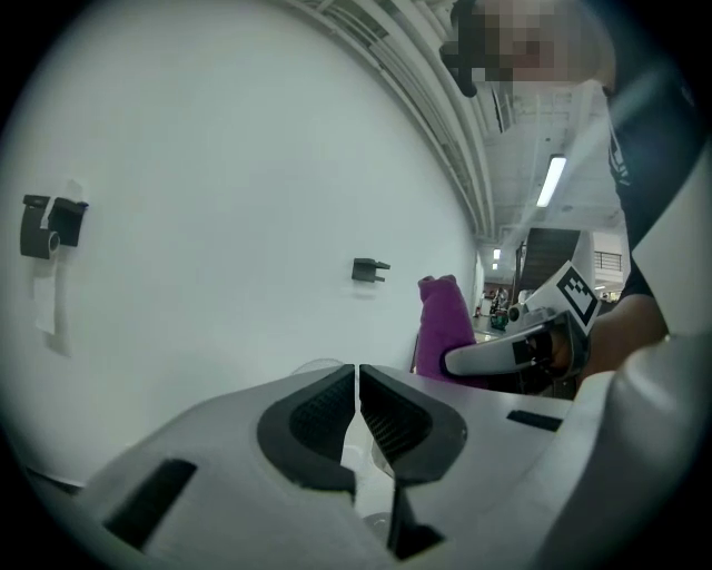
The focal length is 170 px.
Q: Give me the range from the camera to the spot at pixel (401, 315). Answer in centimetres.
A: 111.6 centimetres.
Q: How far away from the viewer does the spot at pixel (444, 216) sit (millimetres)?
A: 1683 millimetres.
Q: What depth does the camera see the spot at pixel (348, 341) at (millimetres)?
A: 774 millimetres.
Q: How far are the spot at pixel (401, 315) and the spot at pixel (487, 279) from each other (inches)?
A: 201.5 inches.
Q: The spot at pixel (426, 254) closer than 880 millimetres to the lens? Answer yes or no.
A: No.
